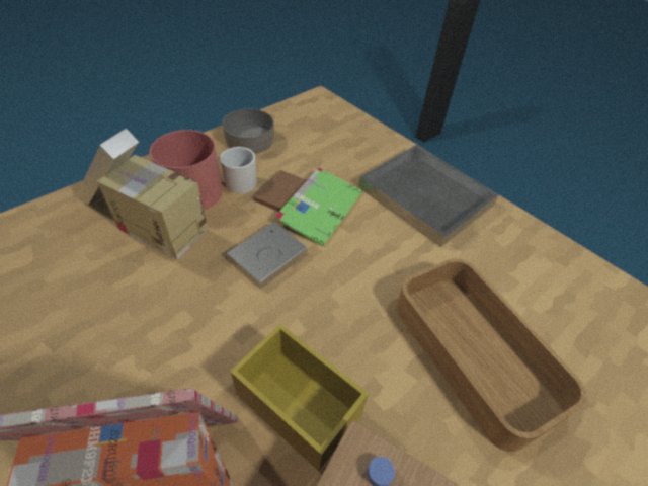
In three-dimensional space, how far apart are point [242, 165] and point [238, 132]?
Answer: roughly 11.9 centimetres
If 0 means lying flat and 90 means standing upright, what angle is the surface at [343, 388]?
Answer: roughly 90°
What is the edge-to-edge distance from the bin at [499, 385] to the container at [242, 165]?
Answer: roughly 29.5 centimetres
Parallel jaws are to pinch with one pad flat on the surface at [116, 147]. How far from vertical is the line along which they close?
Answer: roughly 41°
